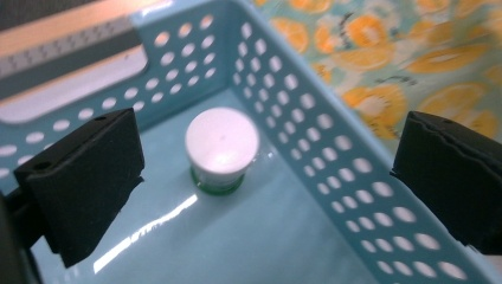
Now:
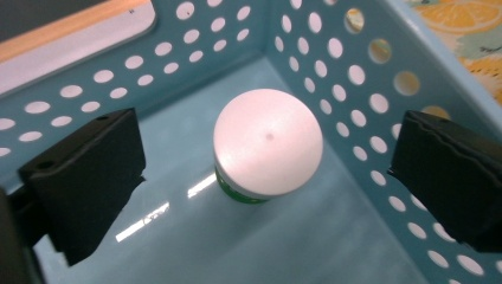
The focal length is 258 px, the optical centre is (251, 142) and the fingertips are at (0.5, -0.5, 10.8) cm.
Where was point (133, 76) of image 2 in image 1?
[130, 102]
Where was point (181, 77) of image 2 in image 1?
[165, 103]
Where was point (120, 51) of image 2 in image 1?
[122, 84]
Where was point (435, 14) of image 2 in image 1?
[347, 57]
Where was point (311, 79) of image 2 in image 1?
[259, 103]
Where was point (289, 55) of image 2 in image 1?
[243, 86]
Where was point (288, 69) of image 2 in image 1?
[244, 96]
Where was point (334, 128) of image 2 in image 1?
[278, 137]
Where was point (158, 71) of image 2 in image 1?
[148, 99]
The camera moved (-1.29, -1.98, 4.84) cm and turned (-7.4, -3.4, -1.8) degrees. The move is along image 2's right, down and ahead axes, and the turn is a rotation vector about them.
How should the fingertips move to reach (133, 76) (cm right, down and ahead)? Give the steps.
In image 1: (130, 102)
Lens distortion: small
Without the rotation = (130, 102) rotated by (7.4, 3.4, 1.8) degrees = (147, 65)
Parallax in x = 147 - 133 = 14 px
Pixels from centre = 147 - 251 = -104 px
Depth = (focal length × move right - pixels from centre × move ahead) / parallax = (258 × (-1.29) - (-104) × 4.84) / 14 = (-332.82 - (-503.36)) / 14 = 170.54 / 14 = 12.2 cm
Right of the camera = (x - centre x) × depth / focal length = (133 - 251) × 12.2 / 258 = -5.6 cm
Down from the camera = (y - centre y) × depth / focal length = (76 - 142) × 12.2 / 258 = -3.1 cm
Offset = (right, down, depth) - fingertips = (-5.6, -3.1, 12.2) - (0.5, -0.5, 10.8) = (-6.1, -2.6, 1.4) cm
Between the fingers? no
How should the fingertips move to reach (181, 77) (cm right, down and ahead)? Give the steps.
In image 1: (165, 103)
Lens distortion: small
Without the rotation = (165, 103) rotated by (7.4, 3.4, 1.8) degrees = (181, 67)
Parallax in y = 67 - 77 = -10 px
Pixels from centre = 67 - 142 = -75 px
Depth = (focal length × move down - pixels from centre × move ahead) / parallax = (258 × (-1.98) - (-75) × 4.84) / (-10) = (-510.84 - (-363)) / (-10) = -147.84 / (-10) = 14.8 cm
Right of the camera = (x - centre x) × depth / focal length = (181 - 251) × 14.8 / 258 = -4.0 cm
Down from the camera = (y - centre y) × depth / focal length = (77 - 142) × 14.8 / 258 = -3.7 cm
Offset = (right, down, depth) - fingertips = (-4.0, -3.7, 14.8) - (0.5, -0.5, 10.8) = (-4.5, -3.2, 4.0) cm
Between the fingers? no
